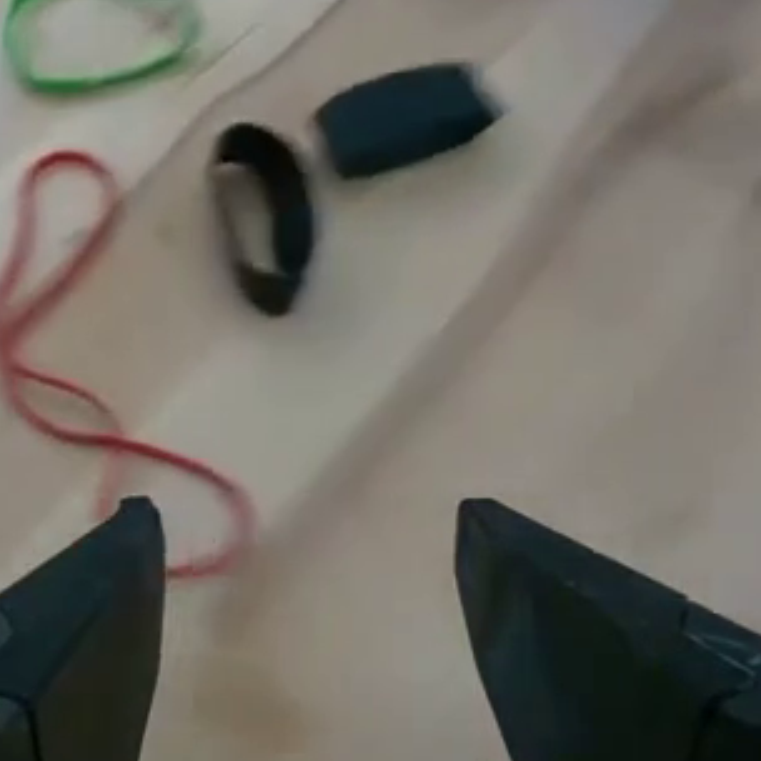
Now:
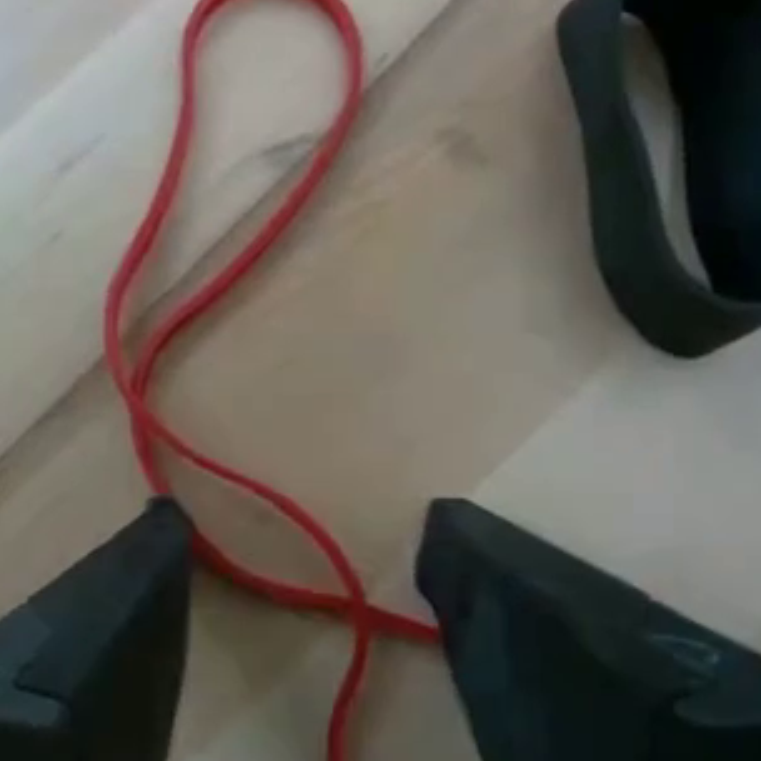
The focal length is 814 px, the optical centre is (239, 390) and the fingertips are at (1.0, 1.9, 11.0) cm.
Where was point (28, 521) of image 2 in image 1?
out of view
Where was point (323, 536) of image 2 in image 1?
[103, 408]
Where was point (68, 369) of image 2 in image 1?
out of view
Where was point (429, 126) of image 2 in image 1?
[148, 223]
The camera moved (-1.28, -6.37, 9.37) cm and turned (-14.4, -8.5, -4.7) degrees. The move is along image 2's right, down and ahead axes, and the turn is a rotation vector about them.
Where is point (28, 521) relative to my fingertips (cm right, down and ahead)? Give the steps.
Same point in image 1: out of view, so can't triangulate
Depth by eye: about 10.5 cm
Right of the camera = (x - centre x) * depth / focal length = (28 - 239) * 10.5 / 814 = -2.7 cm
Down from the camera = (y - centre y) * depth / focal length = (521 - 390) * 10.5 / 814 = 1.7 cm
From the fingertips = (right, down, depth) - fingertips = (-2.7, 1.7, 10.5) - (1.0, 1.9, 11.0) = (-3.7, -0.2, -0.5) cm
Would closing now pinch that exact spot? maybe
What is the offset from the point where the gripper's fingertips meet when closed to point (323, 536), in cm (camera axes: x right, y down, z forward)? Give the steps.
Same point in image 1: (103, 408)
Lens distortion: small
With the camera's turn undone = (103, 408) rotated by (14.4, 8.5, 4.7) degrees = (231, 195)
Shift in y = 195 - 536 = -341 px
Pixels from centre = 195 - 390 = -195 px
Depth = (focal length * move down - pixels from centre * move ahead) / shift = (814 * (-6.37) - (-195) * 9.37) / (-341) = (-5185.18 - (-1827.15)) / (-341) = -3358.03 / (-341) = 9.8 cm
Right of the camera = (x - centre x) * depth / focal length = (323 - 239) * 9.8 / 814 = 1.0 cm
Down from the camera = (y - centre y) * depth / focal length = (536 - 390) * 9.8 / 814 = 1.8 cm
From the fingertips = (right, down, depth) - fingertips = (1.0, 1.8, 9.8) - (1.0, 1.9, 11.0) = (0.0, -0.1, -1.2) cm
Would closing now pinch that exact spot? yes
